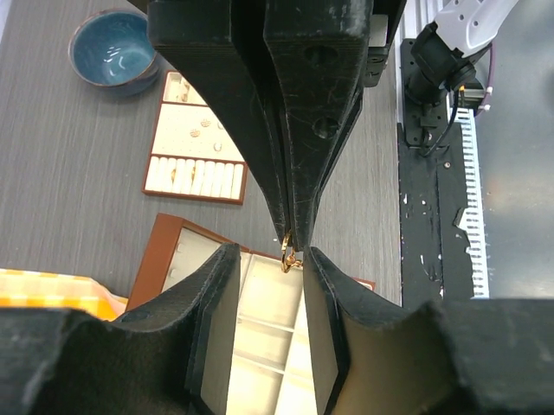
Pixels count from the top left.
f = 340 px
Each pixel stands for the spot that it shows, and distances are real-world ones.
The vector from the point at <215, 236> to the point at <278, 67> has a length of 305 millimetres.
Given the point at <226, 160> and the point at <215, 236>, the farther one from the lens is the point at <226, 160>.
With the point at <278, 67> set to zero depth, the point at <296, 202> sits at 57 millimetres.
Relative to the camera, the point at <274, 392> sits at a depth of 465 millimetres.
